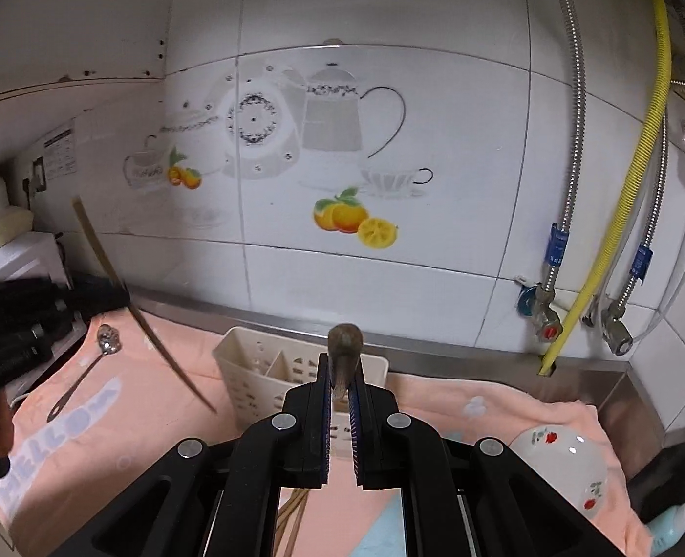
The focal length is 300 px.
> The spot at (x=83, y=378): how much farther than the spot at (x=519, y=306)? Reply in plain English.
The spot at (x=83, y=378) sits 0.052 m further back.
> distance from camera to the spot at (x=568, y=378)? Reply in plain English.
0.343 m from the camera.
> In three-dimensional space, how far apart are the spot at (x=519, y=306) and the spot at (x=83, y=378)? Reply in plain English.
That's roughly 0.742 m.
